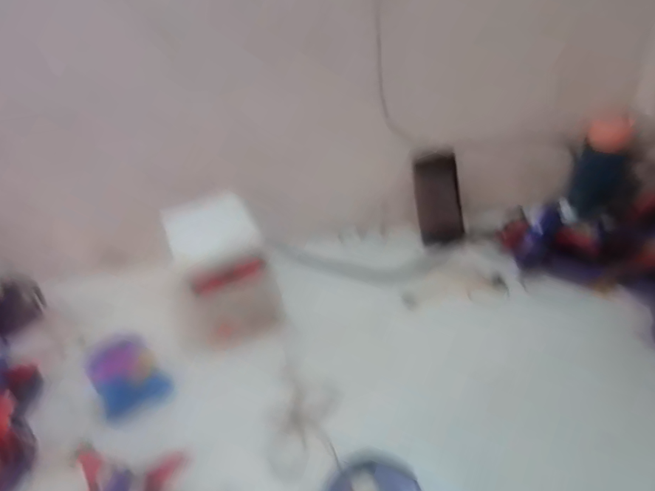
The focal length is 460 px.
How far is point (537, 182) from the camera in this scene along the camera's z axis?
81.3 cm

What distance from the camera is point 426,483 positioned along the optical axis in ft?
2.006

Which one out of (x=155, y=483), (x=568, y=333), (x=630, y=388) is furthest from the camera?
(x=568, y=333)

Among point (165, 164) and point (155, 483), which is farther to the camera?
point (165, 164)

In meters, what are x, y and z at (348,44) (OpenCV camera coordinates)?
(0.031, -0.310, 0.715)

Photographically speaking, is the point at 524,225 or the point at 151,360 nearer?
the point at 151,360

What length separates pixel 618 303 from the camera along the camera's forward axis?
65.9 cm

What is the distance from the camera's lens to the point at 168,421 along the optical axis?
62.9 cm

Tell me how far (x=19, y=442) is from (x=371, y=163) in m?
0.630

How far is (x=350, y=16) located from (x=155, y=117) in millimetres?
327

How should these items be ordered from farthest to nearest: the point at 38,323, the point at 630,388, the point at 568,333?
the point at 38,323 > the point at 568,333 > the point at 630,388

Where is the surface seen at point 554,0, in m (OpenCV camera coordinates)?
(0.319, -0.344, 0.659)

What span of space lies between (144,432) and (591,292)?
2.218ft

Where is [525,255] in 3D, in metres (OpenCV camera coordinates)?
(0.307, 0.016, 0.721)

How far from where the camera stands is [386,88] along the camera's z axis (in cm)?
73.9

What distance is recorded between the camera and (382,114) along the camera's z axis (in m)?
0.751

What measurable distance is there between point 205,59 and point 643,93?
66.1 centimetres

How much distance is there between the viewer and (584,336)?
0.674 meters

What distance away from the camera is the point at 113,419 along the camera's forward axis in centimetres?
62.6

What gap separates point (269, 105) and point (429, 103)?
0.255 meters

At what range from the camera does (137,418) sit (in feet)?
2.081

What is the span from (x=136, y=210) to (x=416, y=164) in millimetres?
457

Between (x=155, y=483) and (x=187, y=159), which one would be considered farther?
(x=187, y=159)
